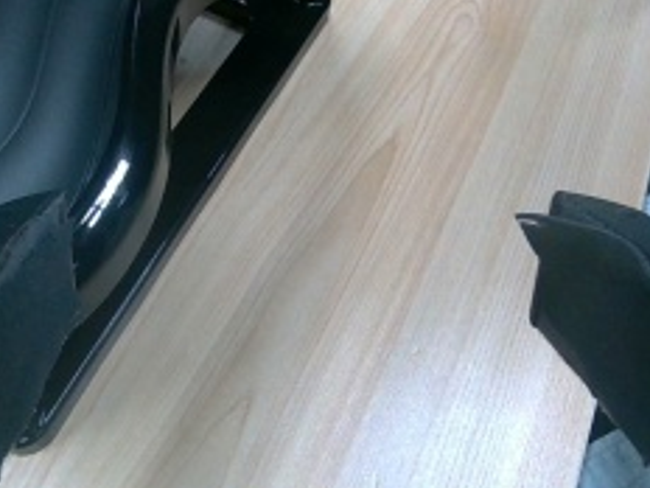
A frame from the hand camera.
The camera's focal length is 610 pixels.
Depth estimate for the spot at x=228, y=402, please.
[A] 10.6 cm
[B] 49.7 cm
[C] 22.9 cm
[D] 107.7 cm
[C] 22.9 cm

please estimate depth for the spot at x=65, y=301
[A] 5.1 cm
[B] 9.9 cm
[B] 9.9 cm

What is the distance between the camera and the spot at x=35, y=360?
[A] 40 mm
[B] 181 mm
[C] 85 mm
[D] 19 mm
[C] 85 mm

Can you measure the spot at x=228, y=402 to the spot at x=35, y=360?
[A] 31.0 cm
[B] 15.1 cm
[B] 15.1 cm

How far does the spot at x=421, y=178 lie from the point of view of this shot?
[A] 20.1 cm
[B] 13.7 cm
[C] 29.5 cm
[C] 29.5 cm

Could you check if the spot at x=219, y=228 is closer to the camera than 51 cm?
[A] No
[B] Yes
[B] Yes

